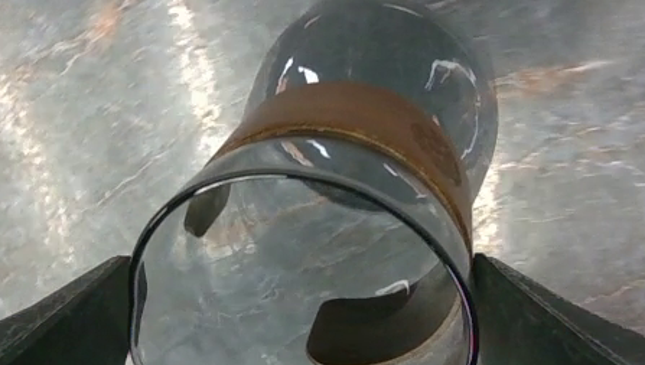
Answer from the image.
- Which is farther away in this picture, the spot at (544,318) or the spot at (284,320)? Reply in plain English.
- For the spot at (544,318) versus the spot at (284,320), the deeper object is the spot at (284,320).
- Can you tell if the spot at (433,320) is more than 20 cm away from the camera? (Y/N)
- N
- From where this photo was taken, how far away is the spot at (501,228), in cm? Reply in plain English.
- As far as I can tell, the spot at (501,228) is 24.8 cm from the camera.
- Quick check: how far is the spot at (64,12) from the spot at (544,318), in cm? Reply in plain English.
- The Euclidean distance from the spot at (64,12) to the spot at (544,318) measures 21.7 cm.
